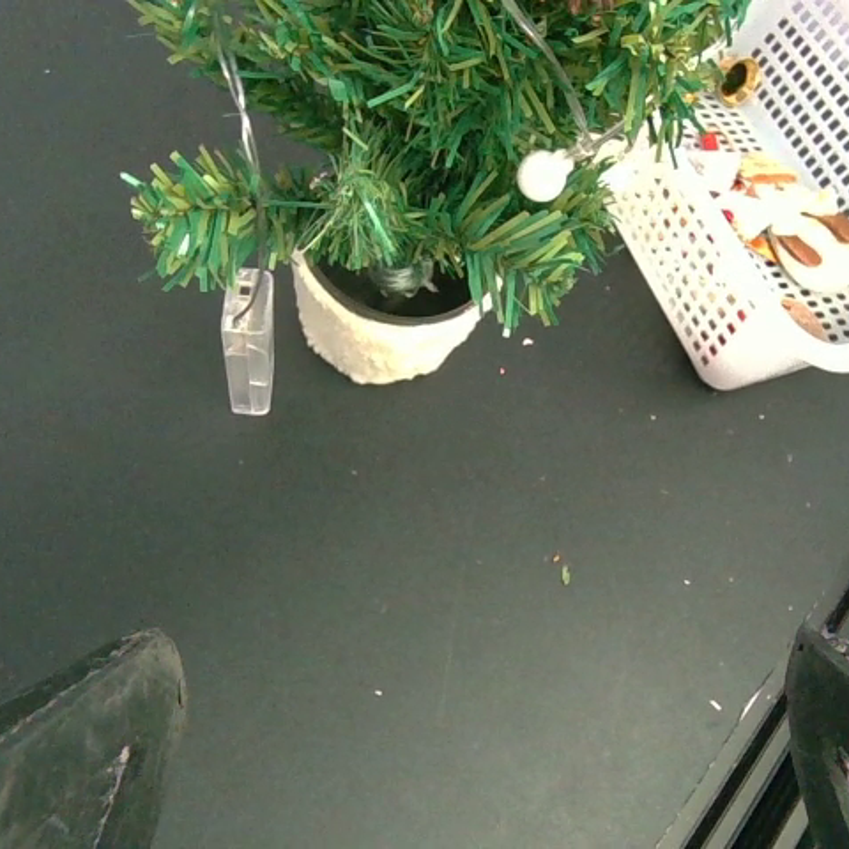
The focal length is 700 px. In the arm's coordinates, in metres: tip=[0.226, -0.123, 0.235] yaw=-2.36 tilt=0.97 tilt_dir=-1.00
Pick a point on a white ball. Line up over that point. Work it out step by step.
White ball: at (543, 172)
Where the gripper would land: (332, 756)
Gap right in the image ~ 0.030 m
Gap up in the image ~ 0.155 m
Image right, in the arm's axes = (cos(yaw), sin(yaw)) = (cos(-2.36), sin(-2.36)) = (-0.710, -0.704)
Image up, in the arm's axes = (-sin(yaw), cos(yaw)) = (0.704, -0.710)
Move = gap right * image right + gap up * image up = 0.030 * (-0.710, -0.704) + 0.155 * (0.704, -0.710) = (0.088, -0.131) m
Goal = tip + move = (0.226, -0.123) + (0.088, -0.131) = (0.314, -0.254) m
Distance to move = sqrt(0.088**2 + (-0.131)**2) = 0.158 m
Lined up before moving (within 0.02 m)? 0.158 >= 0.02, so no
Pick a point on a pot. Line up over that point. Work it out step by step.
Pot: at (374, 345)
Where the gripper would land: (332, 756)
Gap right in the image ~ -0.005 m, after correcting for the viewing angle (in raw pixels, the point is right of the landing spot)
Gap up in the image ~ 0.171 m
Image right, in the arm's axes = (cos(yaw), sin(yaw)) = (cos(-2.36), sin(-2.36)) = (-0.710, -0.704)
Image up, in the arm's axes = (-sin(yaw), cos(yaw)) = (0.704, -0.710)
Move = gap right * image right + gap up * image up = -0.005 * (-0.710, -0.704) + 0.171 * (0.704, -0.710) = (0.124, -0.118) m
Goal = tip + move = (0.226, -0.123) + (0.124, -0.118) = (0.350, -0.241) m
Distance to move = sqrt(0.124**2 + (-0.118)**2) = 0.171 m
Lined up before moving (within 0.02 m)? 0.171 >= 0.02, so no
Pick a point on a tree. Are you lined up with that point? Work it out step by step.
Tree: at (425, 98)
Where the gripper would land: (332, 756)
Gap right in the image ~ -0.011 m, after correcting for the viewing angle (in raw pixels, the point is right of the landing spot)
Gap up in the image ~ 0.156 m
Image right, in the arm's axes = (cos(yaw), sin(yaw)) = (cos(-2.36), sin(-2.36)) = (-0.710, -0.704)
Image up, in the arm's axes = (-sin(yaw), cos(yaw)) = (0.704, -0.710)
Move = gap right * image right + gap up * image up = -0.011 * (-0.710, -0.704) + 0.156 * (0.704, -0.710) = (0.118, -0.103) m
Goal = tip + move = (0.226, -0.123) + (0.118, -0.103) = (0.344, -0.226) m
Distance to move = sqrt(0.118**2 + (-0.103)**2) = 0.157 m
Lined up (within 0.02 m)? 0.157 >= 0.02, so no
